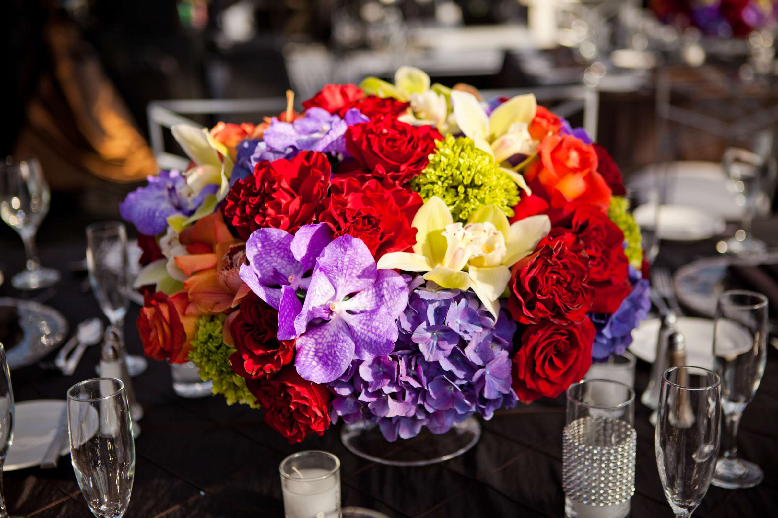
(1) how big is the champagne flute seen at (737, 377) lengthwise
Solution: ~0.21 m
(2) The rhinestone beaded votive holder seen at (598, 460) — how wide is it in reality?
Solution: ~0.07 m
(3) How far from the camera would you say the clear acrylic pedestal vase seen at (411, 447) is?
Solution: ~1.22 m
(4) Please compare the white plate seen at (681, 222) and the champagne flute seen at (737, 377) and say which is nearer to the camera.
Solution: the champagne flute
